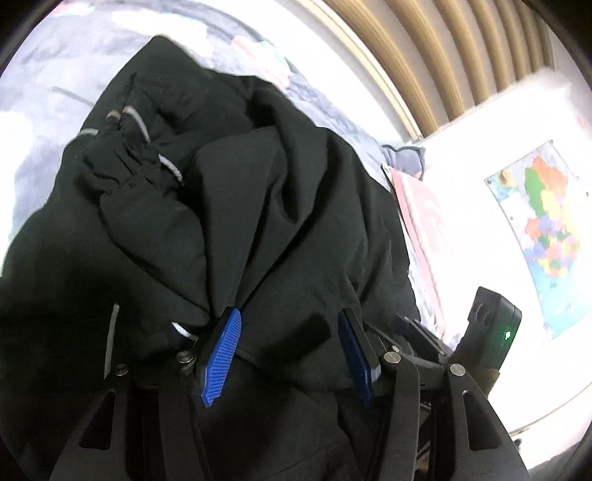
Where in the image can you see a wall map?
(544, 229)

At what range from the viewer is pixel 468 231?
89.8 cm

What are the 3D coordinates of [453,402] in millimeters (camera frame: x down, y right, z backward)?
(48, 52, -47)

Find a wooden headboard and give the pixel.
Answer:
(426,56)

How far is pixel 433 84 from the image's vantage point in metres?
0.668

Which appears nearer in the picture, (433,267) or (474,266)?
(433,267)

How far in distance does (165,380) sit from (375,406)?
0.239ft

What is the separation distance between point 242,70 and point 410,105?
2.678 ft

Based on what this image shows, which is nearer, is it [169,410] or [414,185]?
[169,410]

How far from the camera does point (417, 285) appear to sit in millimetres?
592

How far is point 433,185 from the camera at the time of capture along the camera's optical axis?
102.4 centimetres

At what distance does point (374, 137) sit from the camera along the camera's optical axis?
3.200ft

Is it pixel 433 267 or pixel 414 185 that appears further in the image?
pixel 414 185

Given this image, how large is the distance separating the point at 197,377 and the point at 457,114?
137.1cm

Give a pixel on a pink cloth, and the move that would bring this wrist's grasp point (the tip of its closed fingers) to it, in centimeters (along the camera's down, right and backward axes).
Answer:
(422, 222), offset (-14.2, 49.0, -62.5)

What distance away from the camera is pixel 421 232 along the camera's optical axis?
73.9 cm

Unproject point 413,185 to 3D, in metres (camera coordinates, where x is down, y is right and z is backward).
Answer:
(-0.276, 0.508, -0.836)

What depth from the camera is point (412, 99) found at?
2.467ft

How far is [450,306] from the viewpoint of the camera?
0.639 meters

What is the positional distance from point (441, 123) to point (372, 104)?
1.375 feet
